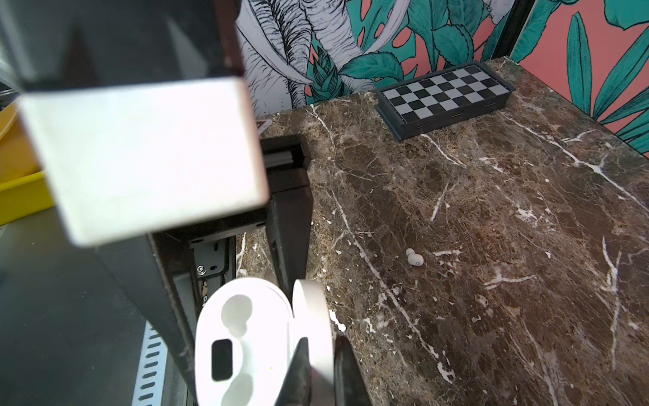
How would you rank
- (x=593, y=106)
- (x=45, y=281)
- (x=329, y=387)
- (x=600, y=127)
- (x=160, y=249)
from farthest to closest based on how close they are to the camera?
(x=593, y=106) > (x=600, y=127) > (x=45, y=281) > (x=160, y=249) > (x=329, y=387)

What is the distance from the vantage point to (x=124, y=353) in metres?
0.318

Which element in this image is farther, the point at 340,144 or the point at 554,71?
the point at 554,71

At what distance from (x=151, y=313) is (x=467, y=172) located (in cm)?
48.3

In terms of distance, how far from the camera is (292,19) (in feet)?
1.680

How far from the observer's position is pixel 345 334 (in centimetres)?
31.0

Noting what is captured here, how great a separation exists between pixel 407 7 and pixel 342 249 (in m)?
0.523

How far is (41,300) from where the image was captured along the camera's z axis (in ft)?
1.211

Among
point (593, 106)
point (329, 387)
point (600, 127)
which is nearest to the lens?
point (329, 387)

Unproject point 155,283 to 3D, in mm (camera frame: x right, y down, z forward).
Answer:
(-69, 31, 96)

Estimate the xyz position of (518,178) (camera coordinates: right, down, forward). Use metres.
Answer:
(0.334, -0.039, 0.422)

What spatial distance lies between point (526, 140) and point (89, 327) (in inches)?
31.20

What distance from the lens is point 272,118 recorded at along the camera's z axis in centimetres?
58.8

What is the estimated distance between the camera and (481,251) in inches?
13.99

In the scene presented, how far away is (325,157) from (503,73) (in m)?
0.484

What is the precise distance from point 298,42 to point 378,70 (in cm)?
21.9

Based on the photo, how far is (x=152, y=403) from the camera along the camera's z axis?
11.22 inches

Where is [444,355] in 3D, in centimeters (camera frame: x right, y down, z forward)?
(14.5, 17.3, 28.8)

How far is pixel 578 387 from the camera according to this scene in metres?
0.261

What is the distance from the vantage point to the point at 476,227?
0.378 meters

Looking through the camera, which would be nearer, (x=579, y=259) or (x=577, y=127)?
(x=579, y=259)

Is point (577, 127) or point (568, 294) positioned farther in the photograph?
point (577, 127)

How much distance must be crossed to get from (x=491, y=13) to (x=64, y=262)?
101.2 centimetres
